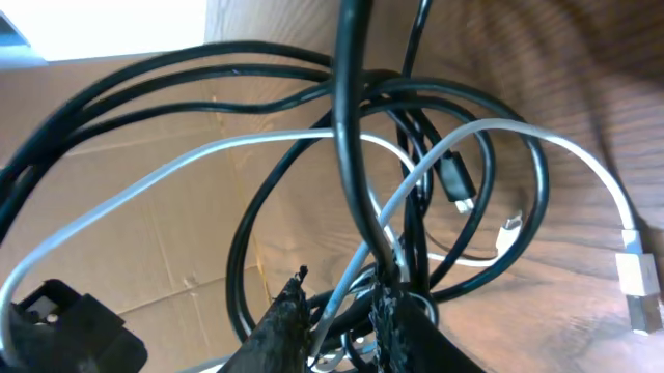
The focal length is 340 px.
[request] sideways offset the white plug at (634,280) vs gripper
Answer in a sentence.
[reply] It comes to 112 millimeters to the right.
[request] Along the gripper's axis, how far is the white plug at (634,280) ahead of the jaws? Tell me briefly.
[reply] 26 millimeters.
